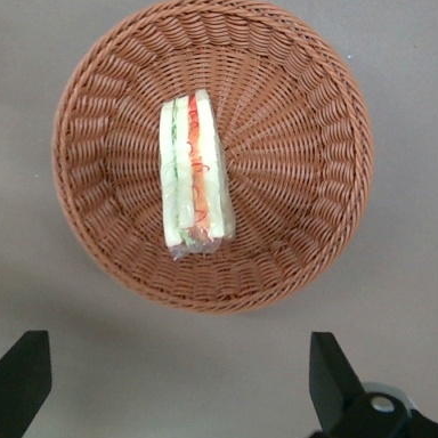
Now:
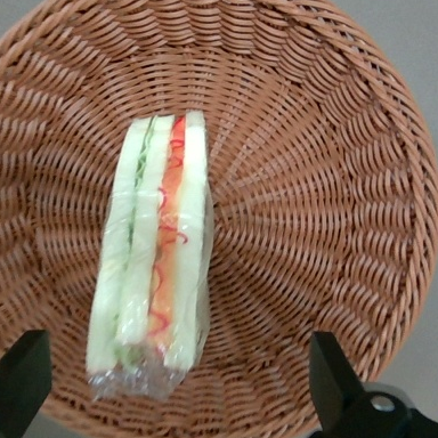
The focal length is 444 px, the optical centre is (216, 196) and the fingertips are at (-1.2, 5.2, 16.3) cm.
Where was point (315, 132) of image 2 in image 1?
[283, 86]
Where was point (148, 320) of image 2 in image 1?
[195, 215]
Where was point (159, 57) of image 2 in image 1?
[171, 59]
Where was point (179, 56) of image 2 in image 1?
[184, 55]
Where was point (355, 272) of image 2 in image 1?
[329, 175]
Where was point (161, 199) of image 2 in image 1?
[189, 147]
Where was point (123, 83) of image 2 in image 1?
[152, 81]
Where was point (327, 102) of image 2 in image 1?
[287, 65]
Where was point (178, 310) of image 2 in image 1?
[210, 205]
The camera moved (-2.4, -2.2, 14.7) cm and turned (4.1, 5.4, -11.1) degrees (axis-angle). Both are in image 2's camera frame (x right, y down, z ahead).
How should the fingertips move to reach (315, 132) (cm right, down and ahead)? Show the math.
Same point in image 1: (283, 86)
Lens distortion: small
With the camera's turn undone = (283, 86) rotated by (-4.1, -5.4, 11.1) degrees = (257, 131)
Parallax in x = 257 - 315 = -58 px
Pixels from centre = 257 - 216 = 41 px
Depth = (focal length * move right - pixels from centre * move ahead) / parallax = (444 * (-2.4) - 41 * 14.7) / (-58) = (-1065.6 - 602.7) / (-58) = -1668.3 / (-58) = 28.8 cm
Right of the camera = (x - centre x) * depth / focal length = (315 - 216) * 28.8 / 444 = 6.4 cm
Down from the camera = (y - centre y) * depth / focal length = (132 - 196) * 28.8 / 444 = -4.2 cm
Offset = (right, down, depth) - fingertips = (6.4, -4.2, 28.8) - (-1.2, 5.2, 16.3) = (7.6, -9.4, 12.5) cm
Between the fingers? no
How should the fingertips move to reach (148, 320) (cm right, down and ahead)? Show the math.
Same point in image 1: (195, 215)
Lens distortion: small
With the camera's turn undone = (195, 215) rotated by (-4.1, -5.4, 11.1) degrees = (146, 239)
Parallax in y = 239 - 320 = -81 px
Pixels from centre = 239 - 196 = 43 px
Depth = (focal length * move down - pixels from centre * move ahead) / parallax = (444 * (-2.2) - 43 * 14.7) / (-81) = (-976.8 - 632.1) / (-81) = -1608.9 / (-81) = 19.9 cm
Right of the camera = (x - centre x) * depth / focal length = (148 - 216) * 19.9 / 444 = -3.0 cm
Down from the camera = (y - centre y) * depth / focal length = (320 - 196) * 19.9 / 444 = 5.6 cm
Offset = (right, down, depth) - fingertips = (-3.0, 5.6, 19.9) - (-1.2, 5.2, 16.3) = (-1.8, 0.4, 3.6) cm
Between the fingers? no
